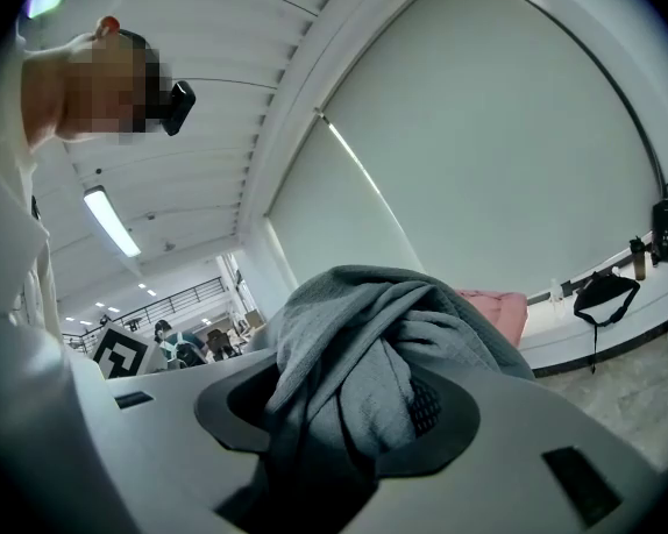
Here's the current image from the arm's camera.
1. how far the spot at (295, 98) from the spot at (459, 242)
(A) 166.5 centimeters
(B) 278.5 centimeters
A
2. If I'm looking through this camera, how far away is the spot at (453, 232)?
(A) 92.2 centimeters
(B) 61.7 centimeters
A
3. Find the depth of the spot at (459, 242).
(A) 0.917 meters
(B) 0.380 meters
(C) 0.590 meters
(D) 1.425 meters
A
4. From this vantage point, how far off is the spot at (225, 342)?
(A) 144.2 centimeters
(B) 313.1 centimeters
B
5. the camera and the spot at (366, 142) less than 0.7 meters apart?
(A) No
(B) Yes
A
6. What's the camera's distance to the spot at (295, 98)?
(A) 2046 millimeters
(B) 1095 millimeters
B
